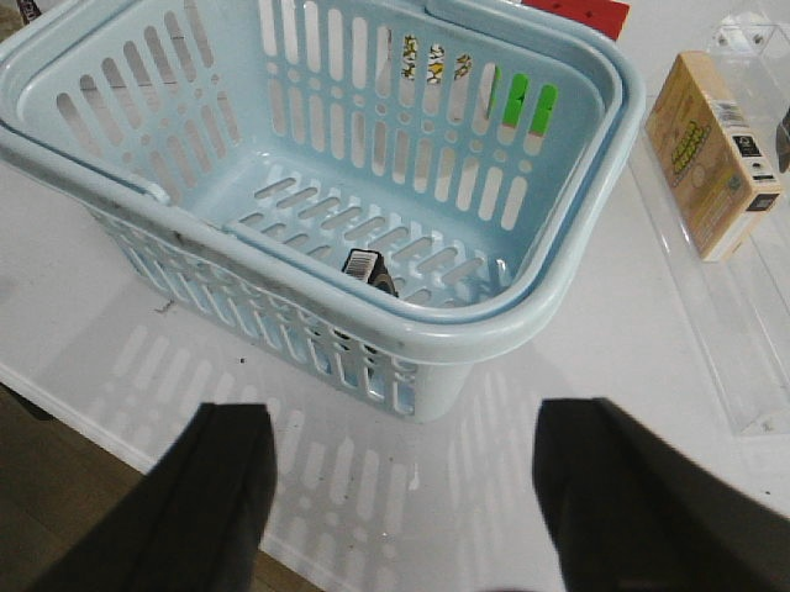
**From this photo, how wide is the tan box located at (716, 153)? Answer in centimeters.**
8 cm.

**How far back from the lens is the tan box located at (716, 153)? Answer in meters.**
0.46 m.

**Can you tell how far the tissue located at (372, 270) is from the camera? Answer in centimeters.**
40 cm.

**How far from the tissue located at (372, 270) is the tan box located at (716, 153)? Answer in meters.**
0.28 m.

